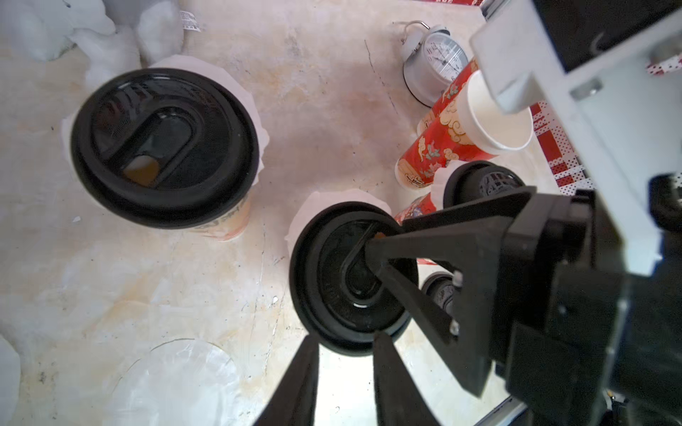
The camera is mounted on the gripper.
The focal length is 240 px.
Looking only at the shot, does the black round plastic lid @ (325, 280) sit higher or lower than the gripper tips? Higher.
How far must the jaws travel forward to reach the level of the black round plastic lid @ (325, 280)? 4.3 centimeters forward.
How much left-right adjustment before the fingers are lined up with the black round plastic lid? 1.1 centimeters to the left.
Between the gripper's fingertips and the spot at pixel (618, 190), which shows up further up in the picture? The spot at pixel (618, 190).
